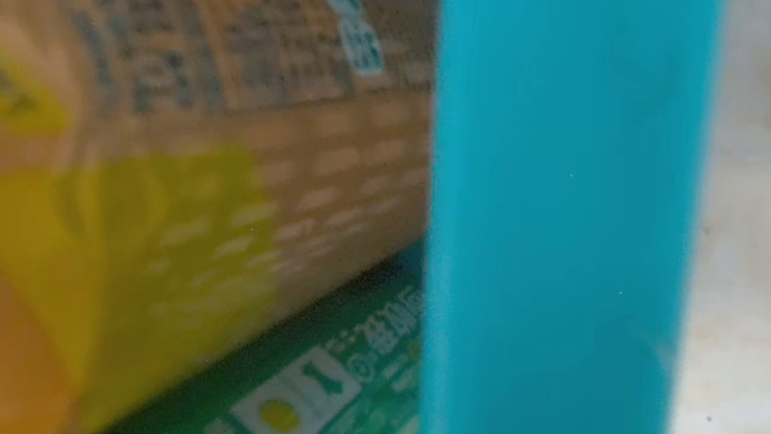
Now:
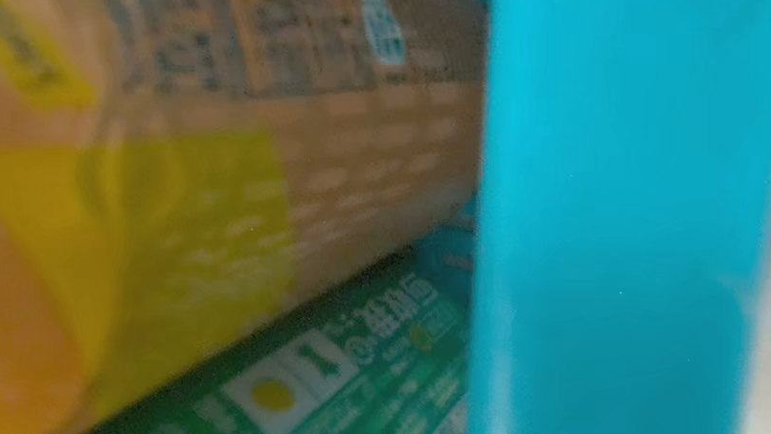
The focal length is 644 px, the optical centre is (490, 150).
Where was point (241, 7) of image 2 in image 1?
moved
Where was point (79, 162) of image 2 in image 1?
moved
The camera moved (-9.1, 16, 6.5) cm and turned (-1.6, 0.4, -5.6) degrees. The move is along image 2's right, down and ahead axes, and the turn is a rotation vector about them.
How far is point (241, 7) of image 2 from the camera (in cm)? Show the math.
Same point in image 1: it moved, so can't triangulate
Depth by eye ~ 7.1 cm
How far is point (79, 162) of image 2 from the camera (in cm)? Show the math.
Same point in image 1: it moved, so can't triangulate
Depth by eye ~ 5.3 cm
